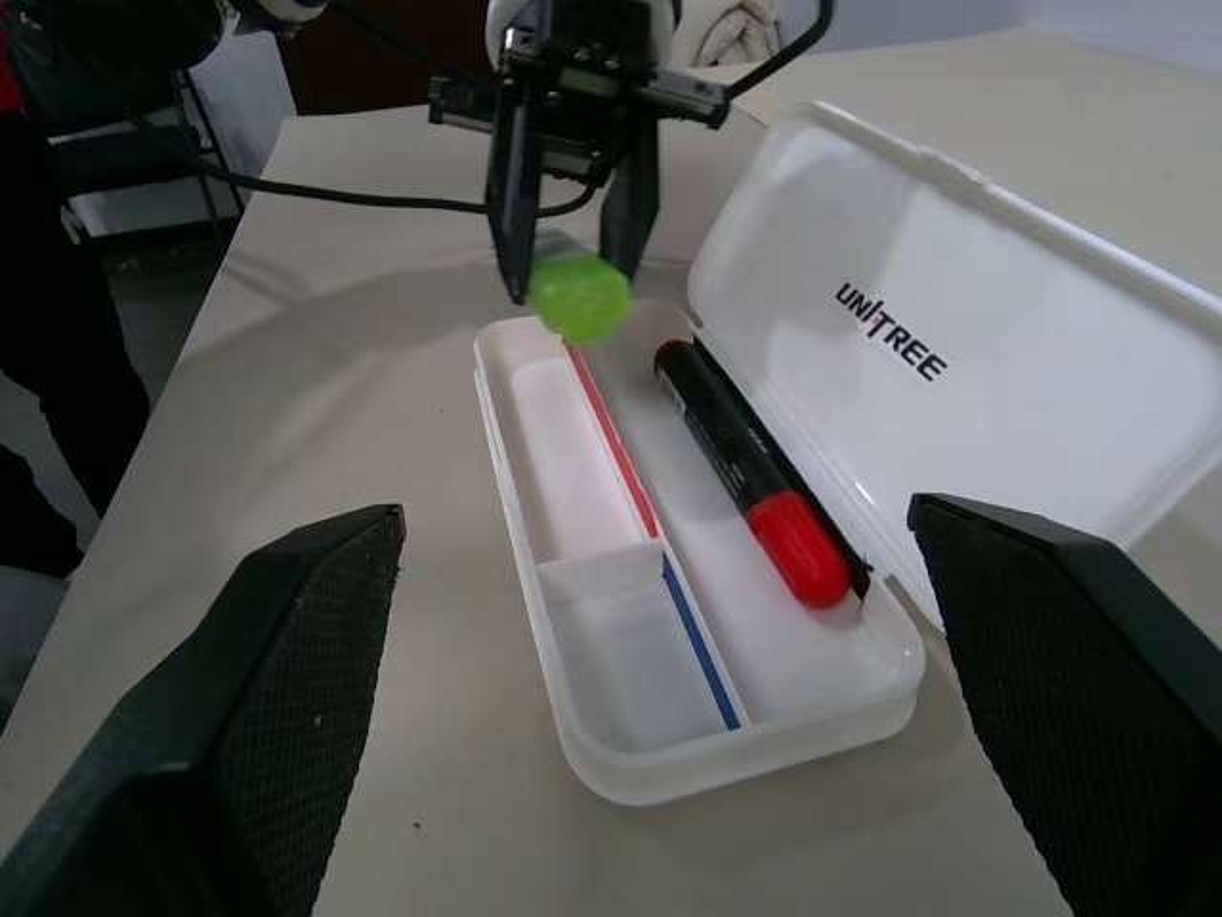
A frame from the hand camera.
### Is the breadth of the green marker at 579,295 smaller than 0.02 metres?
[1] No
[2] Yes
1

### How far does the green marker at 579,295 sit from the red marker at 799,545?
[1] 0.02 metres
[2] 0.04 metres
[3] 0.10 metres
3

